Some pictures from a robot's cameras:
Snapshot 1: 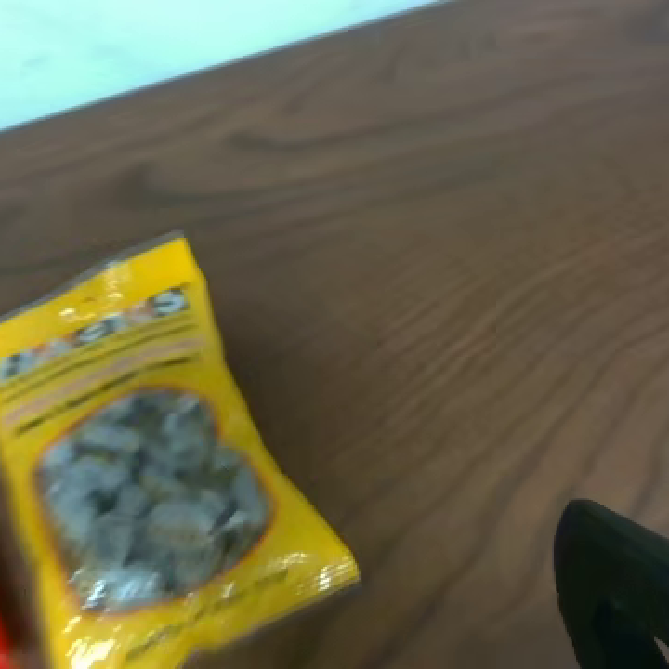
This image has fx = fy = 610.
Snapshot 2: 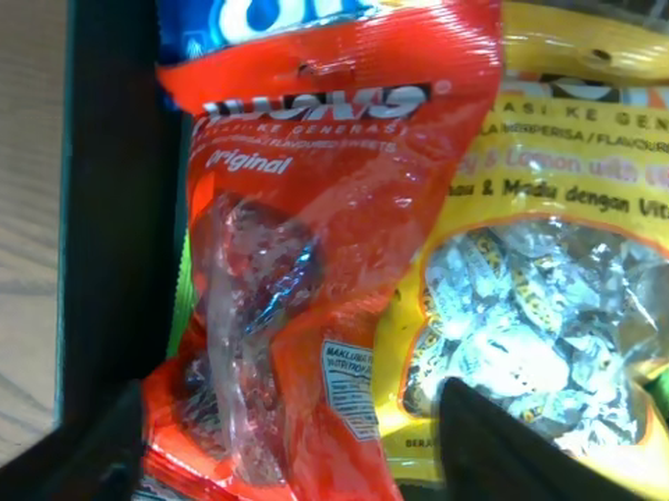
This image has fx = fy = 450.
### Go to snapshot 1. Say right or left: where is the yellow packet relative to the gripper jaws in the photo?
left

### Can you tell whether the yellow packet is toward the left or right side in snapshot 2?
right

